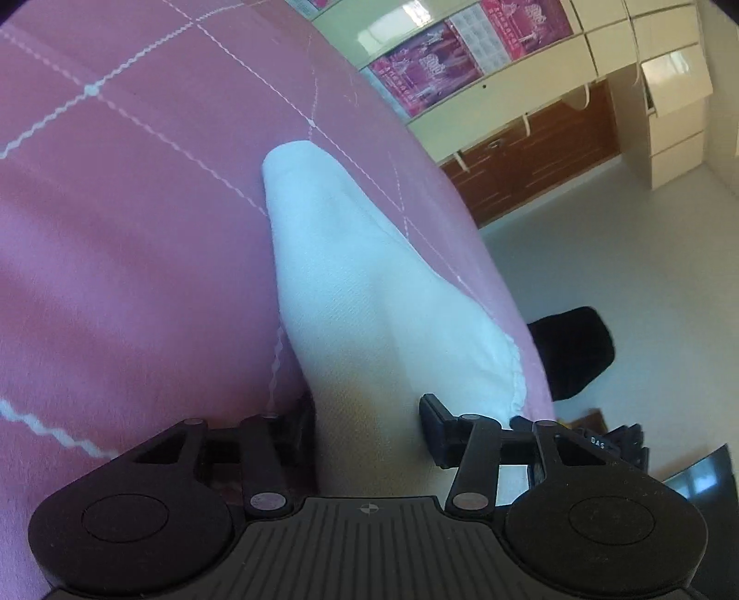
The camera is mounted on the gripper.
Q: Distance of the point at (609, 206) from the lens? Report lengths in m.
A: 2.425 m
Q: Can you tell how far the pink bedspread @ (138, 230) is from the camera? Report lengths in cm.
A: 11.6 cm
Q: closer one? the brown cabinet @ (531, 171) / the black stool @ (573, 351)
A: the black stool
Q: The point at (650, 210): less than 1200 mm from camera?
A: no
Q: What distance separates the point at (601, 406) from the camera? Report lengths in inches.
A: 79.6 in
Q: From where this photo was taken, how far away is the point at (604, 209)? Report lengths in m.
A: 2.447 m
